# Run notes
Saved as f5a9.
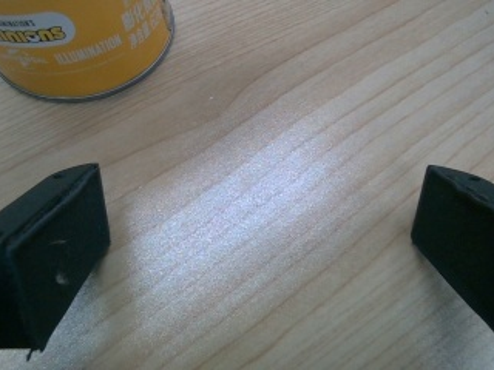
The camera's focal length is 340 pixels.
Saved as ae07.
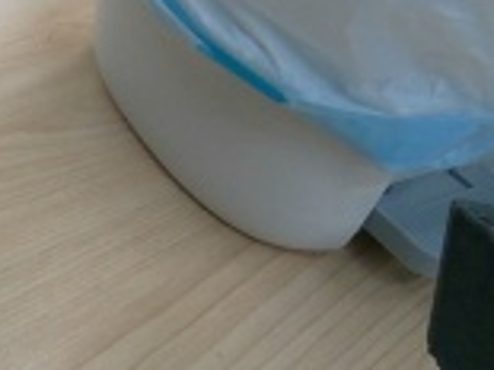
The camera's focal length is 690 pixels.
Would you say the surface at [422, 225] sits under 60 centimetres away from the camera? Yes.
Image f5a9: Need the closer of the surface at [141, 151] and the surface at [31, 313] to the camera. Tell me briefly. The surface at [31, 313].
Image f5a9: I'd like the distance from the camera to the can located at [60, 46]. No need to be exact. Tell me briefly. The camera is 9 centimetres from the can located at [60, 46].
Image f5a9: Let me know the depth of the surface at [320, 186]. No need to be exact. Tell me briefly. Its depth is about 11 centimetres.
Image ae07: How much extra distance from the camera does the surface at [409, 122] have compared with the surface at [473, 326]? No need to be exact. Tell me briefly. Estimated 12 centimetres.
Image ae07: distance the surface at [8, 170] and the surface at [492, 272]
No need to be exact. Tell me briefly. 21 centimetres
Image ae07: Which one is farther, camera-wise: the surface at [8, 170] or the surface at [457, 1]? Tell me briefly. The surface at [8, 170], I'd say.
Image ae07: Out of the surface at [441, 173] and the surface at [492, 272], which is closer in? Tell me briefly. I'd say the surface at [492, 272].
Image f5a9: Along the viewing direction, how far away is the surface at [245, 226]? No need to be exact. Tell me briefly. It's roughly 10 centimetres from the lens.
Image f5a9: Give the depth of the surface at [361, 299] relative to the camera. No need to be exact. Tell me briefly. It's 9 centimetres away.
